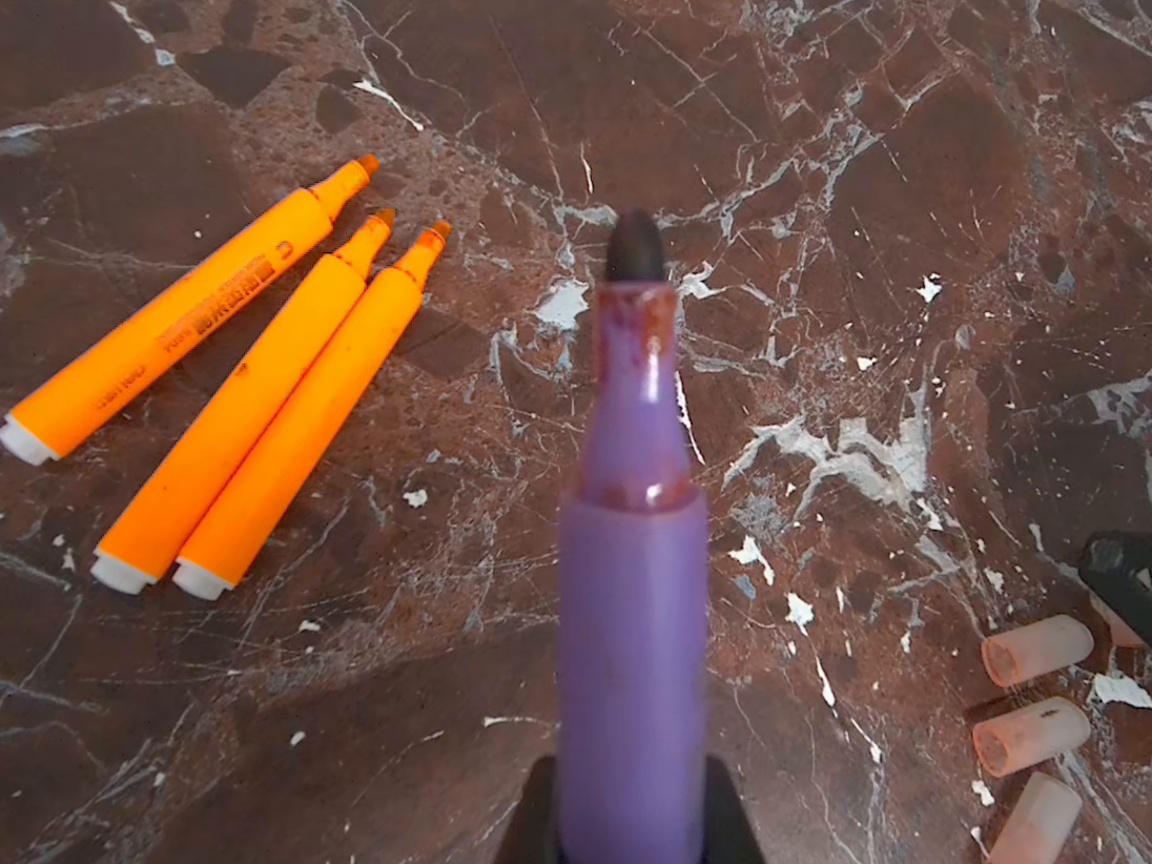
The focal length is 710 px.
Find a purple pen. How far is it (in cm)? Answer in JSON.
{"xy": [634, 511], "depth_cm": 6.5}
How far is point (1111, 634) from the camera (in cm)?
26.8
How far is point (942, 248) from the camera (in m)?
0.306
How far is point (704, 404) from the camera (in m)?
0.248
